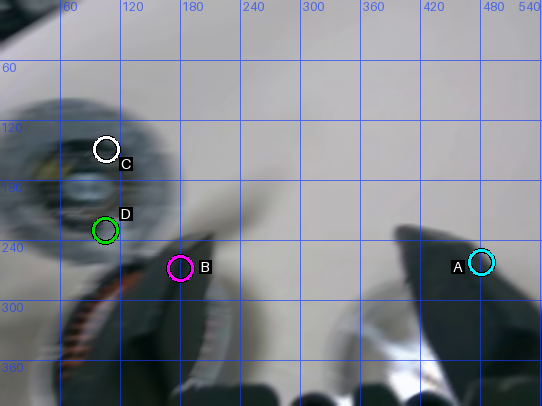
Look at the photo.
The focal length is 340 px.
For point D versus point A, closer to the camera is point A.
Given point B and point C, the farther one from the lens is point C.
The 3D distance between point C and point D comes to 4.1 centimeters.
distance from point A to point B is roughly 6.7 centimeters
